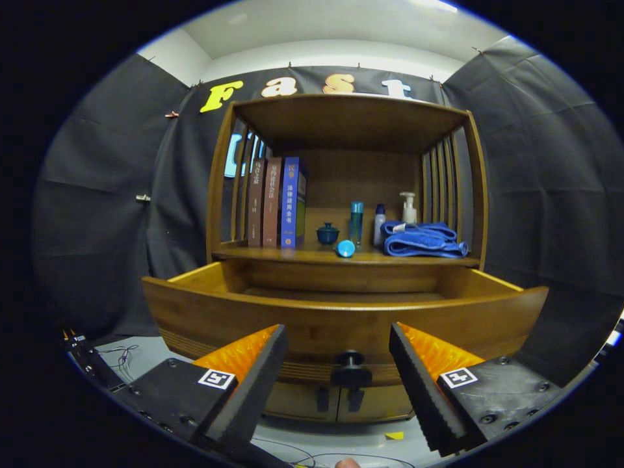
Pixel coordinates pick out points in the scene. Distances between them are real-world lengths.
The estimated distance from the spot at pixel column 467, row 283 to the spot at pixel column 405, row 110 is 45.4 cm.
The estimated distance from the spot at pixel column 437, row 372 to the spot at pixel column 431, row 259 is 34.2 cm.
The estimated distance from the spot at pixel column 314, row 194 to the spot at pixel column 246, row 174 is 25.9 cm.
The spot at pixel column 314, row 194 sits 73.6 cm from the camera.
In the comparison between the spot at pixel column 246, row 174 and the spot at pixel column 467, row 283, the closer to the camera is the spot at pixel column 467, row 283.
